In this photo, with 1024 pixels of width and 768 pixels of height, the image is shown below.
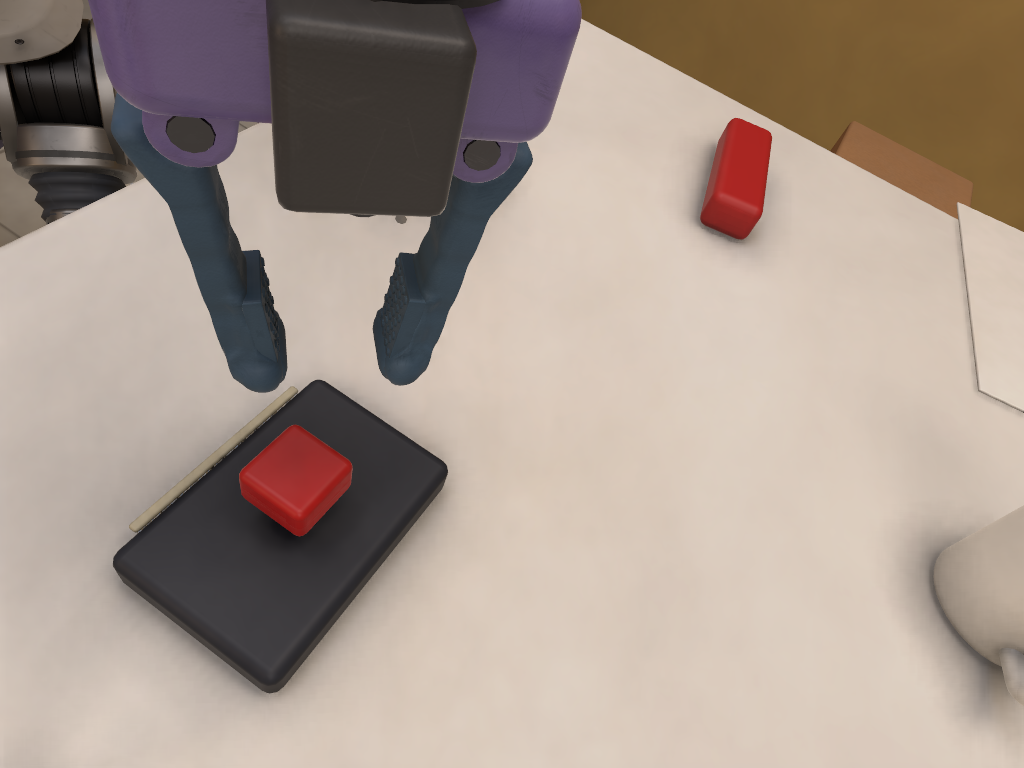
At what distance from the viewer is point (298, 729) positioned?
0.27m

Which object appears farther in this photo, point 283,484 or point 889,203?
point 889,203

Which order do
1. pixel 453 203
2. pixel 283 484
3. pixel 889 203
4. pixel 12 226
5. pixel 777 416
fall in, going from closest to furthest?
pixel 453 203 < pixel 283 484 < pixel 777 416 < pixel 889 203 < pixel 12 226

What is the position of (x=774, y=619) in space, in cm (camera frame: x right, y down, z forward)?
(14.2, 12.7, 34.9)

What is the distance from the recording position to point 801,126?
2.05m

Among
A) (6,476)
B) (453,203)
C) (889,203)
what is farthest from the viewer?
(889,203)

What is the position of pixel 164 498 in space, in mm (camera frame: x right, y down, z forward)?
(-155, 51, 288)

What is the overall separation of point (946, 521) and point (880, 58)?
1.90 m

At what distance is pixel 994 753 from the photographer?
334 millimetres

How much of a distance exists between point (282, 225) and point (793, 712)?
1.360 feet

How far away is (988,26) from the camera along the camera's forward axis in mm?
1681

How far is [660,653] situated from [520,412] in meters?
0.15

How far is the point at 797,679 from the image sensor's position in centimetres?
33.2

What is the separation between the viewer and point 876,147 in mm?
1229

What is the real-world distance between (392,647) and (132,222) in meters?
0.31

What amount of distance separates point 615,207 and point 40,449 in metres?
0.43

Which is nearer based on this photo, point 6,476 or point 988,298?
point 6,476

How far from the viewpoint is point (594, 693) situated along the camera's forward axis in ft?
0.99

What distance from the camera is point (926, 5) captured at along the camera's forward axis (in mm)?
1717

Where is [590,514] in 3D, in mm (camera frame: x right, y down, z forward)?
(44, 73, 360)

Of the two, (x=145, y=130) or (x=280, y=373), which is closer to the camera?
(x=145, y=130)

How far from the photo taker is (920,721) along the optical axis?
1.098 ft

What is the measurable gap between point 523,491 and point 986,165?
2.15 metres
